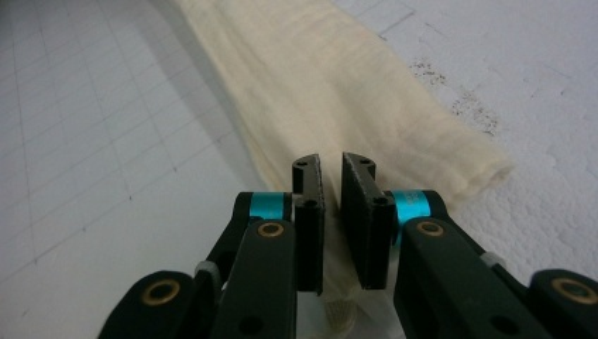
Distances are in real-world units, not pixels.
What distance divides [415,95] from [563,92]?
61 mm

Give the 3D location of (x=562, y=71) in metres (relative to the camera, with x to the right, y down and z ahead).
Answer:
(0.108, -0.040, 0.124)

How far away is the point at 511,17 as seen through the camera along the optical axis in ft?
0.47

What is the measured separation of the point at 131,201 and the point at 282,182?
78 mm

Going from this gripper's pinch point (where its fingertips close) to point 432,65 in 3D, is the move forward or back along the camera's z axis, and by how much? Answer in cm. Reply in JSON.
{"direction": "forward", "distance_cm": 2.7}

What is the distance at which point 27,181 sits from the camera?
163 millimetres

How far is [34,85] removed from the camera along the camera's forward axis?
0.20 meters

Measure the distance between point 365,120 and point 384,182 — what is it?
0.085 feet

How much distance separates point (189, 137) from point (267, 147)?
0.05 m

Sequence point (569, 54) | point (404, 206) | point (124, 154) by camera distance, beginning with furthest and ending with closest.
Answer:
point (124, 154), point (569, 54), point (404, 206)

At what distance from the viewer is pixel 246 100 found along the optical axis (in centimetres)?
14.3

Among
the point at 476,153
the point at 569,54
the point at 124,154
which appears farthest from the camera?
the point at 124,154

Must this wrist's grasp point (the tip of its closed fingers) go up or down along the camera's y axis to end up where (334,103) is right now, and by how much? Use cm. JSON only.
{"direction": "up", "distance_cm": 3.5}

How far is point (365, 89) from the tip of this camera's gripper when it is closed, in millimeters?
45

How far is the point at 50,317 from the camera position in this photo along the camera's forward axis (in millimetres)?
122

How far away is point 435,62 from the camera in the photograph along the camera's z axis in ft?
0.46

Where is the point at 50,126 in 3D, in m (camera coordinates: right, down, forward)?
(-0.148, -0.026, 0.181)

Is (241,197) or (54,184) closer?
(241,197)

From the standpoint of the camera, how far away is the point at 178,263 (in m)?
0.12

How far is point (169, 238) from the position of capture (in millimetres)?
128

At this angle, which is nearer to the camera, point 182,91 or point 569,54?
point 569,54

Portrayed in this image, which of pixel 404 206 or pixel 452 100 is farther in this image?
pixel 452 100

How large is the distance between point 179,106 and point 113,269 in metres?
0.09

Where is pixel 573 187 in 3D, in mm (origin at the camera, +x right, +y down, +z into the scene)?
(93, 6, 102)

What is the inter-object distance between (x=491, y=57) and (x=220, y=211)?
136mm

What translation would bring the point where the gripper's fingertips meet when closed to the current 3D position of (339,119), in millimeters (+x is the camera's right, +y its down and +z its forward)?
(7, -28, 6)

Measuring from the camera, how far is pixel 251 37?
0.537 feet
